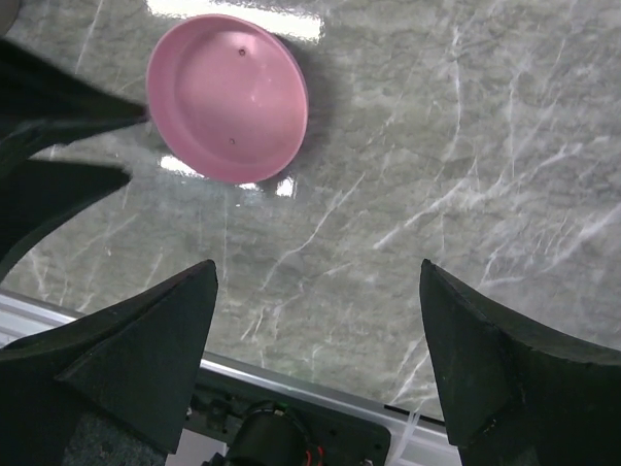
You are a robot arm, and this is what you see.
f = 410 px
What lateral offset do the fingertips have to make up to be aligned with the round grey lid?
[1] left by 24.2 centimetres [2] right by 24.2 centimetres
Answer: [1] left by 24.2 centimetres
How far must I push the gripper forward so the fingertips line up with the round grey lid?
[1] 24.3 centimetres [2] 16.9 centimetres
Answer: [1] 24.3 centimetres
